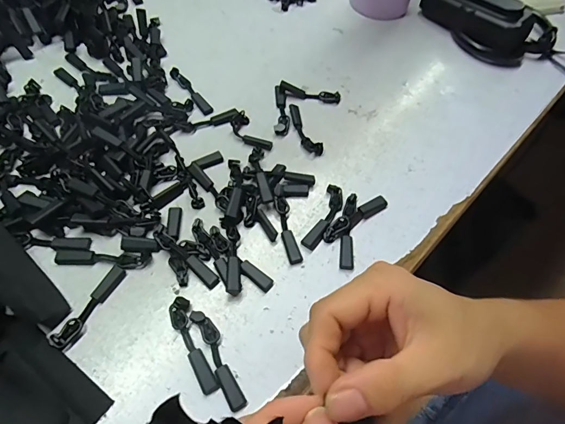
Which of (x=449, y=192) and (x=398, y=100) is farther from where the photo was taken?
(x=398, y=100)

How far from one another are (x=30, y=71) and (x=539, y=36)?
50.4cm

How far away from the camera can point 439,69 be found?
1.227 ft

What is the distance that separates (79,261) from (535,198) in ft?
1.97

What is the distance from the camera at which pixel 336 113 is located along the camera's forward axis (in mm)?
336

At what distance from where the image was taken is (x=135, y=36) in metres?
0.37

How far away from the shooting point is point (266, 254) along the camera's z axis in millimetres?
264

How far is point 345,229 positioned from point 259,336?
92mm

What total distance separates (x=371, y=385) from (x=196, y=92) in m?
0.27

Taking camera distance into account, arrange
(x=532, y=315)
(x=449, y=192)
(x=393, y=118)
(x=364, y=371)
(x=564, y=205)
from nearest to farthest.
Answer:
1. (x=364, y=371)
2. (x=532, y=315)
3. (x=449, y=192)
4. (x=393, y=118)
5. (x=564, y=205)

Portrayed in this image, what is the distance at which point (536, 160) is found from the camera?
552 mm

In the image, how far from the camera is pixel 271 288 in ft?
0.82

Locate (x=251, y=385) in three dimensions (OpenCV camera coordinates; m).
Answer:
(-0.018, 0.099, 0.220)

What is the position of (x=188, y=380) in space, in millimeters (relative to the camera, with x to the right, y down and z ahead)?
(-54, 96, 219)

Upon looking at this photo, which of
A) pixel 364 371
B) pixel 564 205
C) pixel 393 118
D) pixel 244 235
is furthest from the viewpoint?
pixel 564 205

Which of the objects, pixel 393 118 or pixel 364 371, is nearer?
pixel 364 371

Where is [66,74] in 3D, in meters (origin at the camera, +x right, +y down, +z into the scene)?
(-0.191, -0.121, 0.340)

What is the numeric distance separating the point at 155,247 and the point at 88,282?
46mm

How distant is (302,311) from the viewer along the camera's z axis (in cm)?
24.4

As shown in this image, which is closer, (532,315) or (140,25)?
(532,315)

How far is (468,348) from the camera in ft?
0.57

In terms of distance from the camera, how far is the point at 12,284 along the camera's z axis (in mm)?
233

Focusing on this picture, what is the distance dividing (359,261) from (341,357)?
3.19 inches
